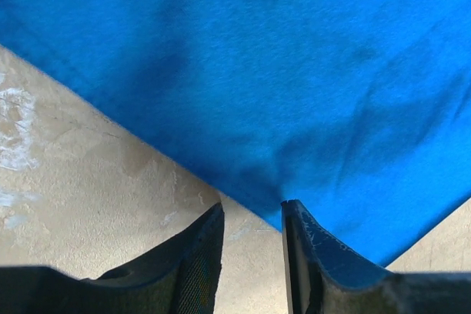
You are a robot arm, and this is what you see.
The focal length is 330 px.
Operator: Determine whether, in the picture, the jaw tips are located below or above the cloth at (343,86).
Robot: Below
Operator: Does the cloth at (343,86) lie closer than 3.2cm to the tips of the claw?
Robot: No
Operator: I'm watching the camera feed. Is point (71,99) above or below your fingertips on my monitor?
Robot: Above
